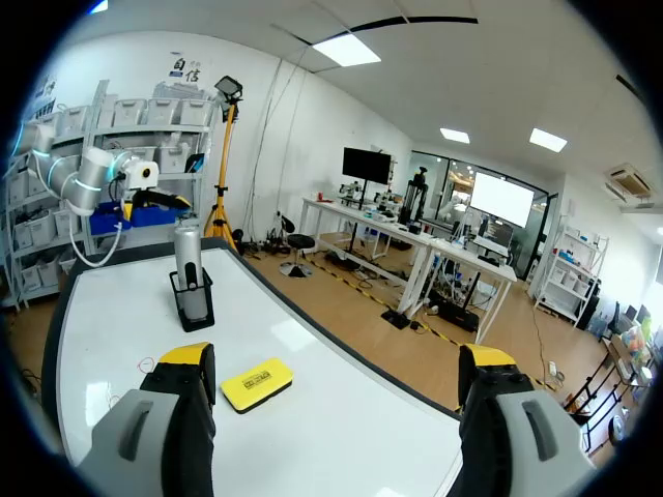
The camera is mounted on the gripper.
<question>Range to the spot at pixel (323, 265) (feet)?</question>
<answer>8.9 ft</answer>
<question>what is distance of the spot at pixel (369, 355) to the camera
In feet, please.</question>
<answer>4.6 ft</answer>
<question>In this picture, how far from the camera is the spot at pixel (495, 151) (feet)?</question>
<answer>11.6 ft</answer>
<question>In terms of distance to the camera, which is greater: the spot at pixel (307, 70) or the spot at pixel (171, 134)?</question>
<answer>the spot at pixel (307, 70)</answer>
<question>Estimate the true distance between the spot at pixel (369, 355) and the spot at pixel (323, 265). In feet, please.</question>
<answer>4.8 ft</answer>
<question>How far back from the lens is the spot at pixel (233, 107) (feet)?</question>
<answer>4.4 ft</answer>
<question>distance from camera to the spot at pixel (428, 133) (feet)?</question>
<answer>13.8 ft</answer>
